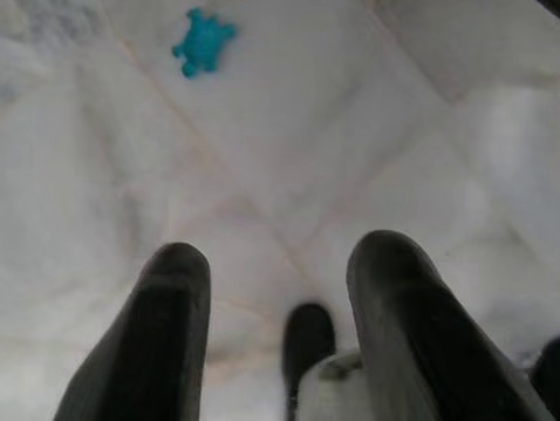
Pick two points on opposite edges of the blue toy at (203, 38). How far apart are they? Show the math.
Real span ≈ 9.1 cm
Edge pixels: (183, 73), (216, 16)
Apparent span = sqrt((216 - 183)^2 + (73 - 16)^2) = 66 px
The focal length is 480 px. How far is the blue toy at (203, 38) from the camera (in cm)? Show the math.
Depth = focal length * real span / apparent span = 480 * 9.1 / 66 = 66.2 cm
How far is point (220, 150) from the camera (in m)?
0.653
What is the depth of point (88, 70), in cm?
67.3
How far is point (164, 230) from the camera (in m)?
0.657
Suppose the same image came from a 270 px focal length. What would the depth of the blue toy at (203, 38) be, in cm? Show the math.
Depth = focal length * real span / apparent span = 270 * 9.1 / 66 = 37.2 cm
